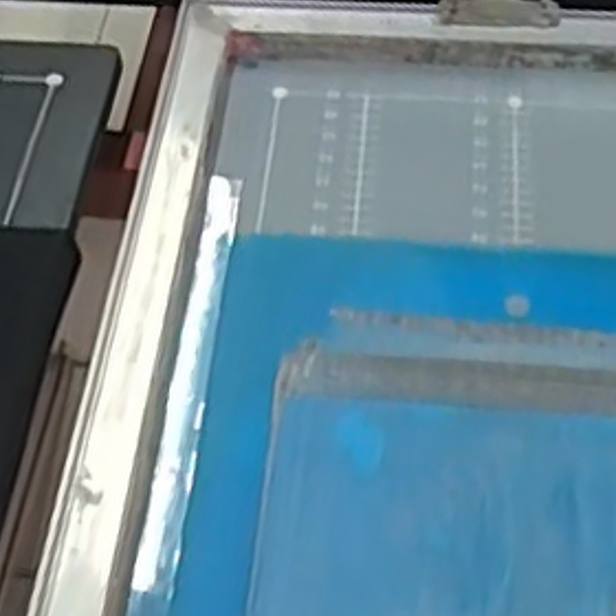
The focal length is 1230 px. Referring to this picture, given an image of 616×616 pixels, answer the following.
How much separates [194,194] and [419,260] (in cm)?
14.6

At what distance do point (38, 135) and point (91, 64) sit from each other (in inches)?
2.90

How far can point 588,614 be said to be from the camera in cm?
60.8

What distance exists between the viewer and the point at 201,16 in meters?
0.854

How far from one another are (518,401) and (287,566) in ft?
0.516

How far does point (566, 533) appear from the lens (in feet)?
2.075

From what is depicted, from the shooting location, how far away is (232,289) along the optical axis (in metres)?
0.733

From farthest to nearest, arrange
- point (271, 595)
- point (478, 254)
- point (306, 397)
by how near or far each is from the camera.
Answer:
point (478, 254) → point (306, 397) → point (271, 595)

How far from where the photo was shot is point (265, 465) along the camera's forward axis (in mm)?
660

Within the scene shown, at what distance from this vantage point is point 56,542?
2.026 feet

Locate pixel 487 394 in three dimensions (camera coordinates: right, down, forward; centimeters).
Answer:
(10.0, 4.8, 68.3)

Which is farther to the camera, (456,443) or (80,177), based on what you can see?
(80,177)

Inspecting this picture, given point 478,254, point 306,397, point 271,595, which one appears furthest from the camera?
point 478,254

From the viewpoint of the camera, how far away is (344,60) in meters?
0.845

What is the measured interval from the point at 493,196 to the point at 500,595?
0.866 feet

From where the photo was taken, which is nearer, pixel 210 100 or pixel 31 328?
pixel 31 328

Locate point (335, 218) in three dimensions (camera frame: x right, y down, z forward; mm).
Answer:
(17, -56, 771)

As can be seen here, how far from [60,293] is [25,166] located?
10.9 centimetres

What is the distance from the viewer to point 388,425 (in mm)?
671

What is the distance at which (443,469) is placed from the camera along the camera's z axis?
0.656 m

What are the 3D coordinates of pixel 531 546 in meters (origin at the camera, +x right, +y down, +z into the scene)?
(0.113, 0.121, 0.629)

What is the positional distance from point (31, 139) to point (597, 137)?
379 millimetres
